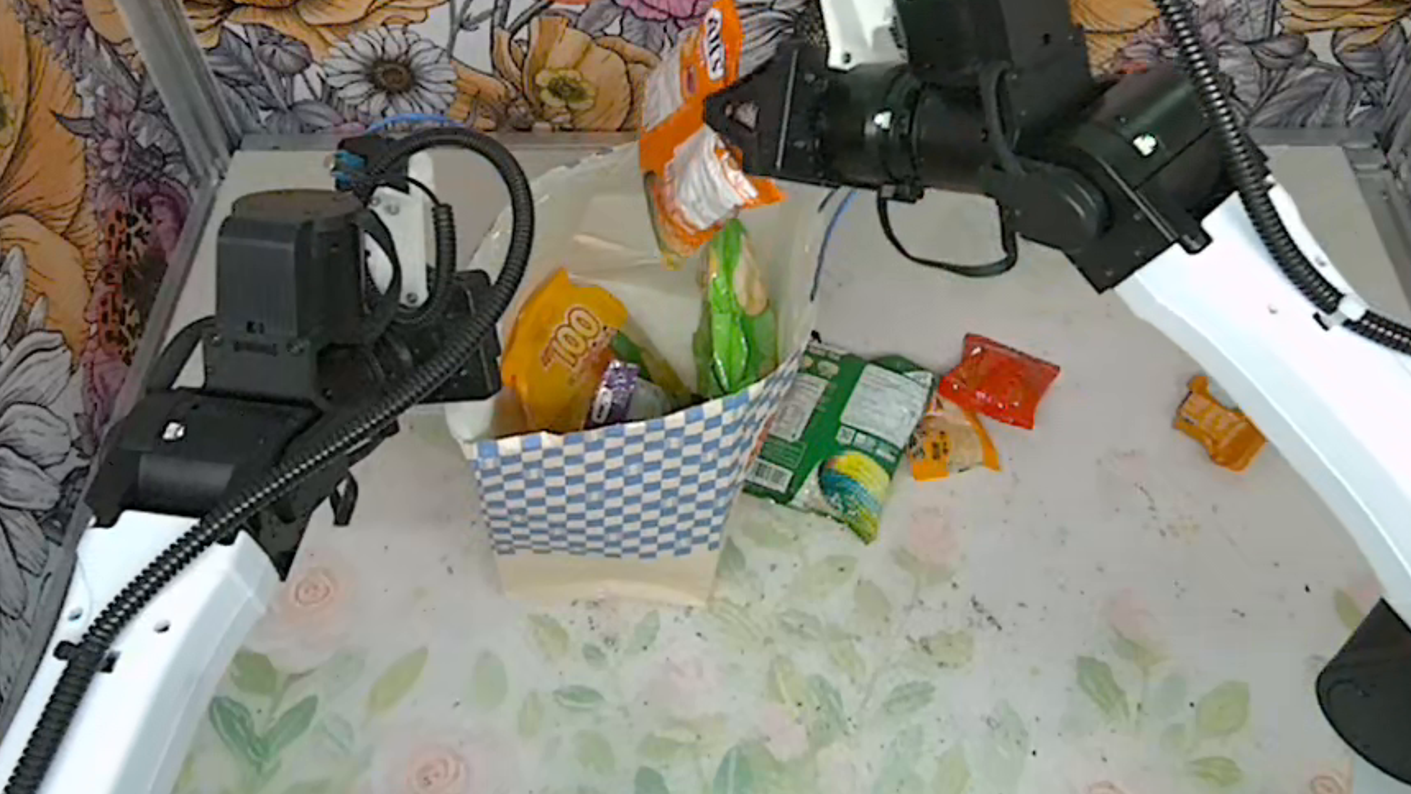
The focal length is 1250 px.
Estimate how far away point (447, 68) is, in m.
1.197
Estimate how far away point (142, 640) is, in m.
0.455
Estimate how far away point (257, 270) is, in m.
0.537
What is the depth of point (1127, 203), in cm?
47.6
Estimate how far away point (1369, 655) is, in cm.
50.9
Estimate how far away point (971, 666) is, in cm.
90.1
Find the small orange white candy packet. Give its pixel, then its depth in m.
(951, 439), 0.991 m
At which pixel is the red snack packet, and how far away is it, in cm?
(1002, 383), 101.2 cm
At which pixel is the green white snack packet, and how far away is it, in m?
(835, 431), 0.985 m
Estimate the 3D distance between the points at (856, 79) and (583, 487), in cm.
30.5
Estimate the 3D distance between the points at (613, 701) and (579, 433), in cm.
28.1
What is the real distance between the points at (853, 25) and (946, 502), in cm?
49.3
